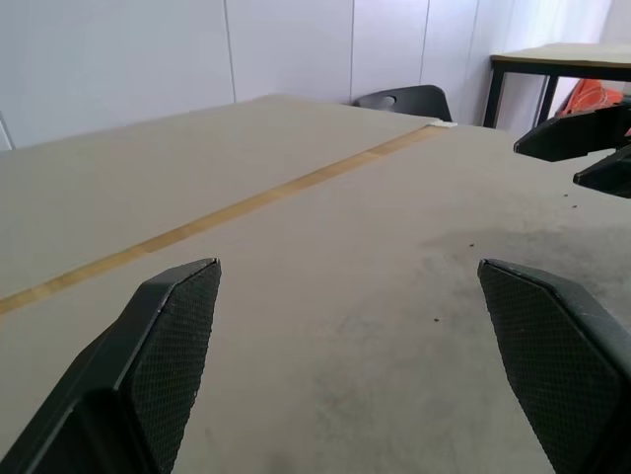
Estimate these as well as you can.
**Question:** Estimate the distance between the camera and point (130,375).
**Answer:** 5.8 centimeters.

**Question:** How far would I have to move to get from point (130,375) to point (146,400) in a straight line?
**Answer:** 0.7 centimeters.

**Question:** how far is it point (361,355) to point (13,152)
**Answer:** 57.0 centimeters.

**Question:** Is point (578,242) out past 41 centimeters from the camera?
**Answer:** No.

**Question:** Point (161,220) — depth?
**Answer:** 32.2 centimeters.

